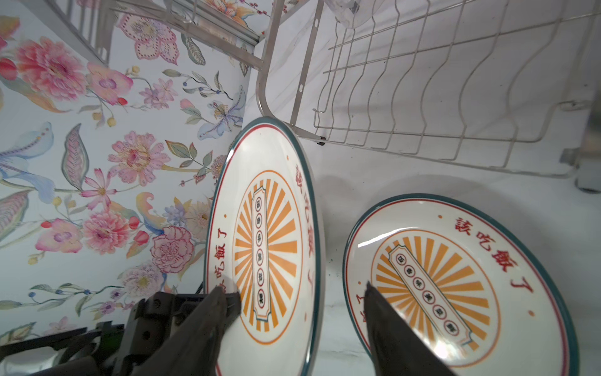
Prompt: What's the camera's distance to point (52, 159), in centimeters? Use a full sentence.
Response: Looking through the camera, point (52, 159) is about 54 cm away.

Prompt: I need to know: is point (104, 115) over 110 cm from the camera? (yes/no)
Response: No.

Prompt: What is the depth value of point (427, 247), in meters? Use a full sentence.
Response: Point (427, 247) appears at a camera distance of 0.23 m.

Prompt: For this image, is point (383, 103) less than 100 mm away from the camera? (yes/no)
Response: No.

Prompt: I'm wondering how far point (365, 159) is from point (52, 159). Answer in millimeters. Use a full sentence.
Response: The Euclidean distance from point (52, 159) to point (365, 159) measures 757 mm.

